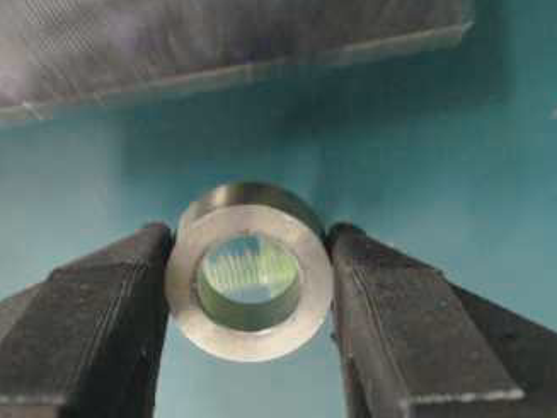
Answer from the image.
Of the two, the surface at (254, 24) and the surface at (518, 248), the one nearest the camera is the surface at (254, 24).
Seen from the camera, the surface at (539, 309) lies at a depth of 7 in.
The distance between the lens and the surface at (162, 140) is 7 in.
